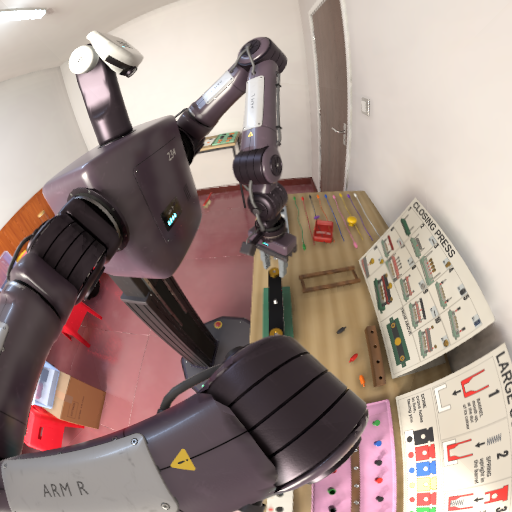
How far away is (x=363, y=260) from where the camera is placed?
2.299 feet

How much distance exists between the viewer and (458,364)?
1.215 feet

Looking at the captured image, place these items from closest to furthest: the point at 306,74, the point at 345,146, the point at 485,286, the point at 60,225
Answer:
the point at 60,225
the point at 485,286
the point at 345,146
the point at 306,74

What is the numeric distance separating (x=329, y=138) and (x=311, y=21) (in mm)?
1125

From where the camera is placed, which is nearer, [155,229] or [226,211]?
[155,229]

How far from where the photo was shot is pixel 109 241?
0.26m

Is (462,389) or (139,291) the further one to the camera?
(139,291)

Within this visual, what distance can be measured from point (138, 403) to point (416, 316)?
5.314 feet

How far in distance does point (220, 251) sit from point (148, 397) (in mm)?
1402

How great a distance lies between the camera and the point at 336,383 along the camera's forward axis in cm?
9.4

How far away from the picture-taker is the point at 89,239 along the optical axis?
0.741 ft

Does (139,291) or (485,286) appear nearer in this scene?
(485,286)

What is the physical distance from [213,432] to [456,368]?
69.0cm

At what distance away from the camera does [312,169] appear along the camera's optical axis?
2.57 m

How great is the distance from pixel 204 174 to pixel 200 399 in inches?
115.24

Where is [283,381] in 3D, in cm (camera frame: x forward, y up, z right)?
(8.9, -5.7, 1.2)

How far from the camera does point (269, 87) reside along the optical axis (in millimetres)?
349

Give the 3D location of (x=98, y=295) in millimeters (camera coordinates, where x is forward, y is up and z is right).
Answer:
(1861, -409, -1630)

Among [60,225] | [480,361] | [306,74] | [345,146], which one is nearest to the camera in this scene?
[60,225]

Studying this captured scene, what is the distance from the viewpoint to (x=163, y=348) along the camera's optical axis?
4.653 ft

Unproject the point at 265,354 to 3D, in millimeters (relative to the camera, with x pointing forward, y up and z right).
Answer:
(100, -48, 5)

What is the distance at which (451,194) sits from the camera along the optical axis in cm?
41.4

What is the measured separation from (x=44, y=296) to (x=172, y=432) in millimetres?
197
